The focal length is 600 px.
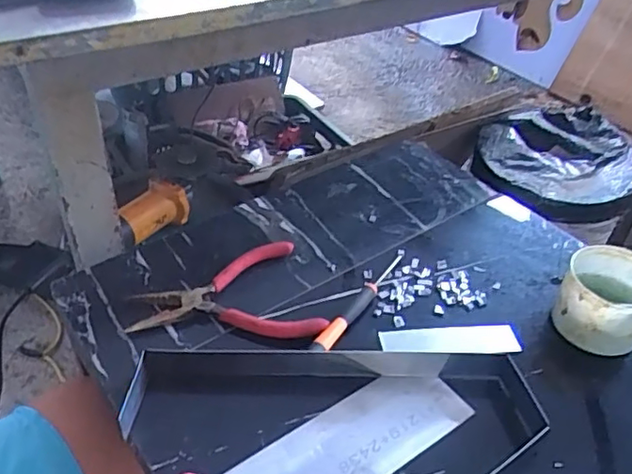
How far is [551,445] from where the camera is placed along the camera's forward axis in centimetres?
39.9

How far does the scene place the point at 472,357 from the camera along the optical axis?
0.427m

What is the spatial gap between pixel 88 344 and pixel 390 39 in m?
2.184

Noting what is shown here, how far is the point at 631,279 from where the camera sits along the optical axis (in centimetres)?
47.6

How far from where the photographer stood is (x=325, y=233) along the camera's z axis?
548mm

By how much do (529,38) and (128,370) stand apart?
2.301m

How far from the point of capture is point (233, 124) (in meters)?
1.457

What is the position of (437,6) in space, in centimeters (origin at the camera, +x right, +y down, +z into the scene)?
(12.7, -24.2, 64.4)

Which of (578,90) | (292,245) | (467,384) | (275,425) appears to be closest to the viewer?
(275,425)

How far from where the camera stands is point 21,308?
1204 mm

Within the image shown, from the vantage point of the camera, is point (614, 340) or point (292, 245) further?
point (292, 245)

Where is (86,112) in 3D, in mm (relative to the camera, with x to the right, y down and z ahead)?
(-203, -111, 525)

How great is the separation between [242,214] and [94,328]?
178mm

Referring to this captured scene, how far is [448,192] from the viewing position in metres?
0.610

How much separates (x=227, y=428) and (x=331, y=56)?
2.035 metres

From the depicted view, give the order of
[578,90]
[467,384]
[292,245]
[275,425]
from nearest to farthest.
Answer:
[275,425], [467,384], [292,245], [578,90]

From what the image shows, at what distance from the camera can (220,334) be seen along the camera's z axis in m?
0.457

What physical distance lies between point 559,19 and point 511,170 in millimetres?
1327

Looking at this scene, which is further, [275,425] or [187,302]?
[187,302]

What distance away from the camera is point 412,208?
59.3cm

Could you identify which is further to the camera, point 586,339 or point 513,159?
point 513,159

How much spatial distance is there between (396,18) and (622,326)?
1.229 ft

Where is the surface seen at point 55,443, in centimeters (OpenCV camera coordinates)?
(-19.7, 15.6, 44.5)
